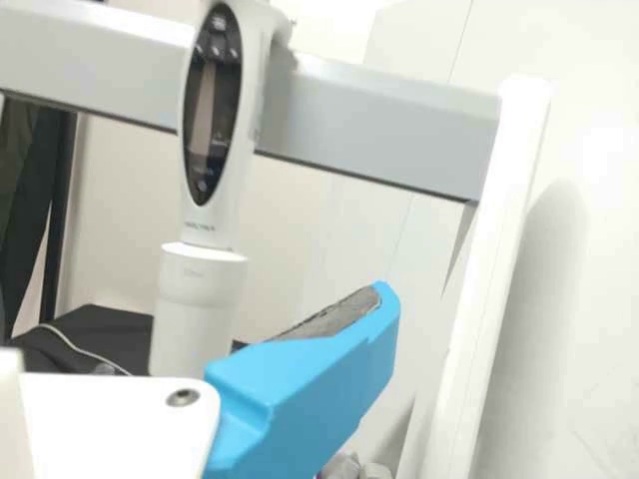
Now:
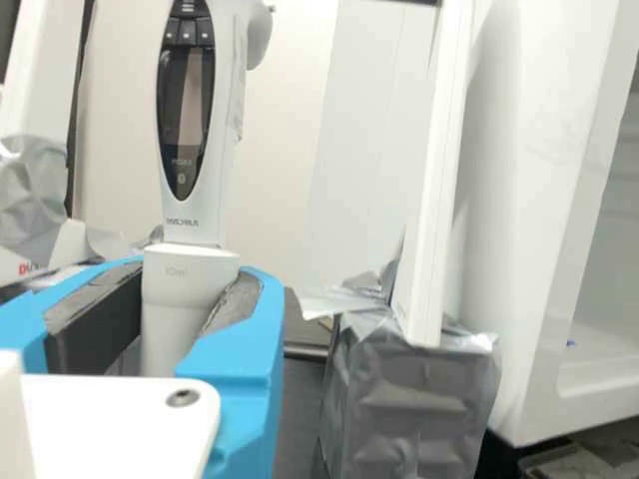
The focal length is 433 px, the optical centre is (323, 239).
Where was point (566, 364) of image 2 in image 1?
out of view
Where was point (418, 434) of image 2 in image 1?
out of view
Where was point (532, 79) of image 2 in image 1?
[592, 329]
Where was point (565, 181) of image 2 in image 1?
out of view
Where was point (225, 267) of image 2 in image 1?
moved
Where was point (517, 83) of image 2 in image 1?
[569, 321]
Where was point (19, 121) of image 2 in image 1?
out of view
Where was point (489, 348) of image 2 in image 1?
out of view
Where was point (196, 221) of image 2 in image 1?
moved
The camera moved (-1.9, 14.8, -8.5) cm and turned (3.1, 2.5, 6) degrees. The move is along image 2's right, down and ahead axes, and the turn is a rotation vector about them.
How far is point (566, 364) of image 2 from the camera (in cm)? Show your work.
Same point in image 1: out of view, so can't triangulate
Depth by eye ≈ 36.6 cm
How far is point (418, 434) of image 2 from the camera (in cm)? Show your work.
Same point in image 1: out of view, so can't triangulate
Depth by eye ≈ 28.0 cm
